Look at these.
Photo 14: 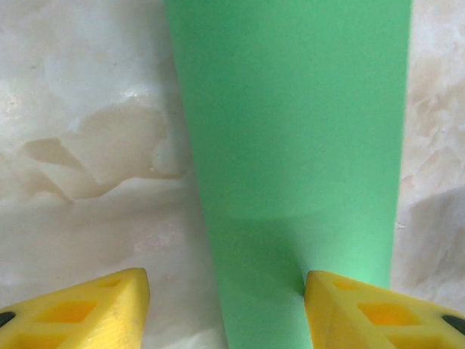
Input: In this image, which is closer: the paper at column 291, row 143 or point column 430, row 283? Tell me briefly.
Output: The paper at column 291, row 143, by the look of it.
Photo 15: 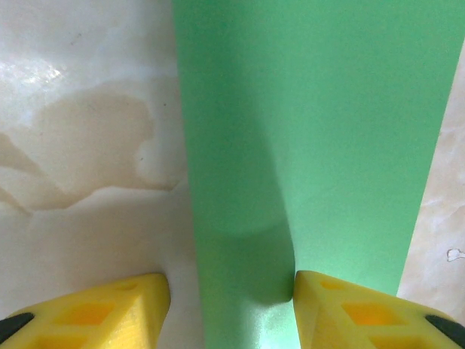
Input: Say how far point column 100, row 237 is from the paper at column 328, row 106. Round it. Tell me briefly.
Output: ~0.07 m
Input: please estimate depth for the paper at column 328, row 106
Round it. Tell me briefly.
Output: 0.09 m or so.
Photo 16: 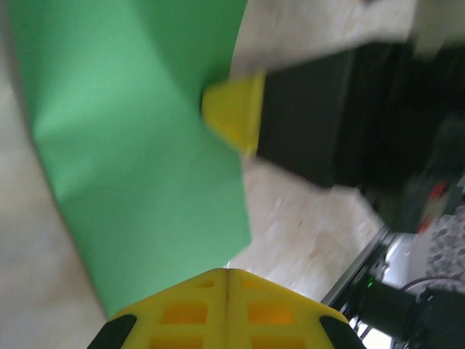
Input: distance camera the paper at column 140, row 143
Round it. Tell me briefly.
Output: About 0.13 m from the camera.
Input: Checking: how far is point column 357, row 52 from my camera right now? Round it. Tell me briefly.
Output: 0.11 m from the camera.
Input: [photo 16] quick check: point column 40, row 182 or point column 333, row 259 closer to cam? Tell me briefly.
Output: It's point column 40, row 182.
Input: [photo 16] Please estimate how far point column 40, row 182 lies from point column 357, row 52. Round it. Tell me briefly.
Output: They're about 0.12 m apart.
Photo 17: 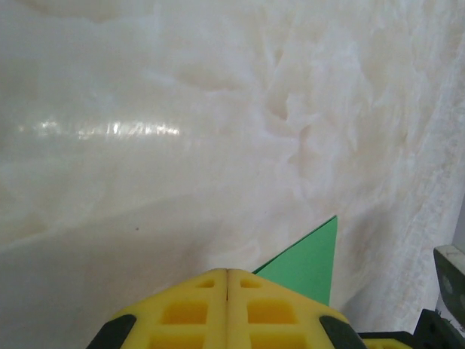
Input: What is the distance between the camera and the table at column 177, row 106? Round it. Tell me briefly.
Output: I'd estimate 0.08 m.
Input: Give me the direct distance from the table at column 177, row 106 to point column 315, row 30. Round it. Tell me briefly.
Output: Around 0.07 m, point to point.
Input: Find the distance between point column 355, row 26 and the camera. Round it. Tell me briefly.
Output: Point column 355, row 26 sits about 0.14 m away.
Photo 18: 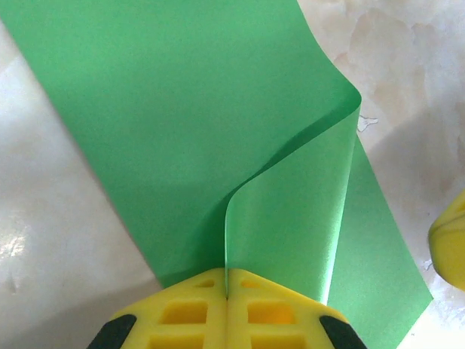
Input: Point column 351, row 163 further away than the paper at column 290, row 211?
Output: yes
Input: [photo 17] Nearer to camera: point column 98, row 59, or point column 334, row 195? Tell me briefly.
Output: Point column 98, row 59.
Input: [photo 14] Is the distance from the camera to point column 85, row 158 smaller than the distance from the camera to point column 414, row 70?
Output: yes
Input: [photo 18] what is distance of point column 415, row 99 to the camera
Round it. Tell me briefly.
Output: 0.15 m from the camera.
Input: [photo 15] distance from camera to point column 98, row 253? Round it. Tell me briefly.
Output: Maybe 0.08 m.
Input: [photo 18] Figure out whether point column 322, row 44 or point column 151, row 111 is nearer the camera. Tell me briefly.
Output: That would be point column 151, row 111.
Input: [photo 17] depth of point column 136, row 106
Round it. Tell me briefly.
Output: It's about 0.07 m away.
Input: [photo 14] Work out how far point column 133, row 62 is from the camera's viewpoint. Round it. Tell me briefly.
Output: It's roughly 0.09 m from the lens.
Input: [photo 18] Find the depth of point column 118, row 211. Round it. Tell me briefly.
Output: I'd say 0.08 m.
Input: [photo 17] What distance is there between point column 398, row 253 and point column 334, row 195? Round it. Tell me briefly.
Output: Close to 0.17 m.
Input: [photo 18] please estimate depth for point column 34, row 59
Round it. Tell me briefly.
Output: Its depth is about 0.08 m.
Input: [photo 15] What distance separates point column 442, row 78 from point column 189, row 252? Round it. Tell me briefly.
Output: About 0.10 m apart.
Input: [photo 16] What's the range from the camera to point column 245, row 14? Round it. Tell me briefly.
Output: The depth is 0.16 m.
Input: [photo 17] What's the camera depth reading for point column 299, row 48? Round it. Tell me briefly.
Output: 0.11 m.
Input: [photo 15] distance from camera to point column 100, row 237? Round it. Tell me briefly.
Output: The depth is 0.08 m.
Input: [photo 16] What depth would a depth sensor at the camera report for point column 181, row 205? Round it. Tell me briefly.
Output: Estimated at 0.15 m.
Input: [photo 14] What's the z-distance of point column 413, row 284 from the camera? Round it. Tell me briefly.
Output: It's roughly 0.20 m from the lens.
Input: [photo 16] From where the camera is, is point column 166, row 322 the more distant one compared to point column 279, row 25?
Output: no
